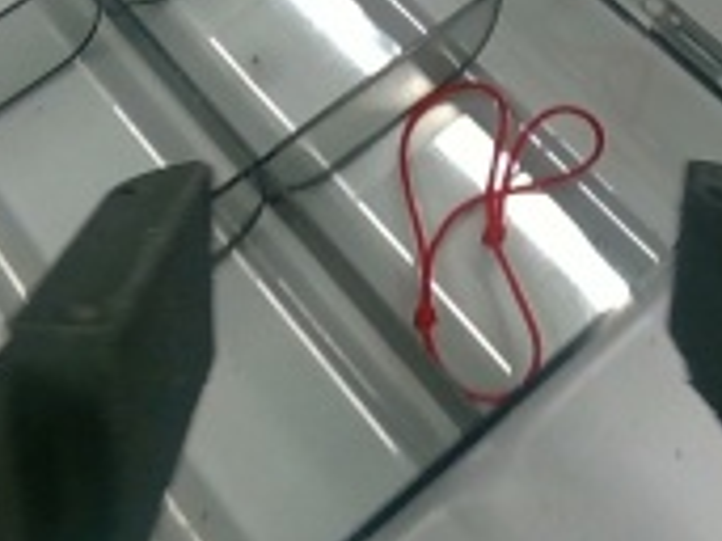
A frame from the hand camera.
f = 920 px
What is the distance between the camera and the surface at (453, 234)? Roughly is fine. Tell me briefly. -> The surface at (453, 234) lies at roughly 19 cm from the camera.
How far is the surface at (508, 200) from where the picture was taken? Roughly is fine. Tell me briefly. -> The surface at (508, 200) has a depth from the camera of 19 cm.
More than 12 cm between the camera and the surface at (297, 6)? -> yes
